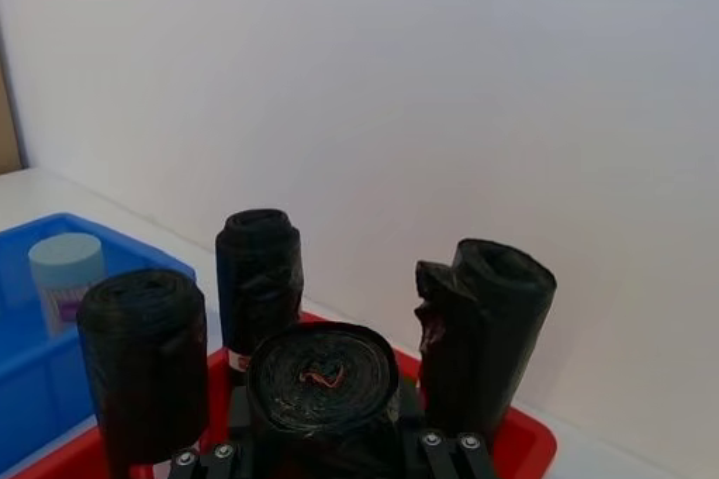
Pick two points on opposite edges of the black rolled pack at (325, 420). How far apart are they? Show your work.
Actual size ~ 3.6 cm
Edge pixels: (254, 427), (395, 415)
Size in the image = sqrt((395 - 254)**2 + (427 - 415)**2) = 142 px
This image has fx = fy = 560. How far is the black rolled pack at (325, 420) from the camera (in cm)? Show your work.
Depth = focal length * actual size / size in the image = 560 * 3.6 / 142 = 14.2 cm
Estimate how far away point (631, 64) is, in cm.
28.4
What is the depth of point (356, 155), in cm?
42.5
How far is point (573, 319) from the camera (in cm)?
34.9
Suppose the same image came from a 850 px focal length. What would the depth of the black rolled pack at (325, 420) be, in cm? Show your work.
Depth = focal length * actual size / size in the image = 850 * 3.6 / 142 = 21.5 cm
